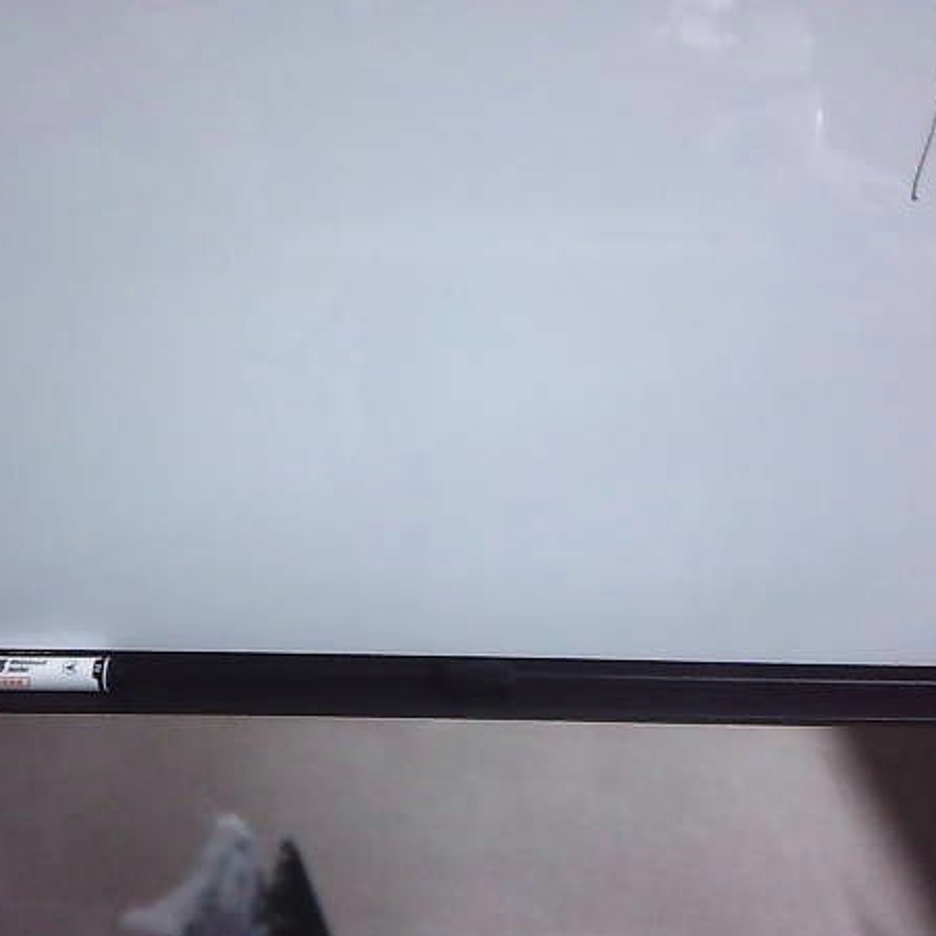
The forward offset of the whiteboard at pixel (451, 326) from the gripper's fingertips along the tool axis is 29 cm.
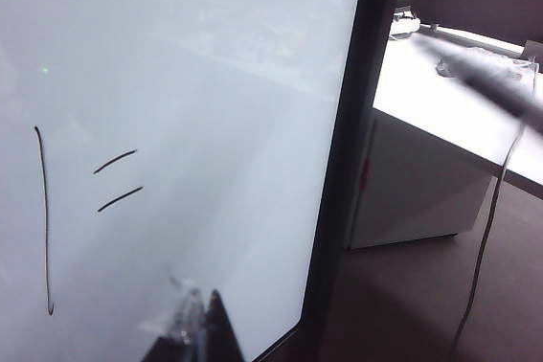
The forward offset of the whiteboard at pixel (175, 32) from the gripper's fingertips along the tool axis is 18 cm.
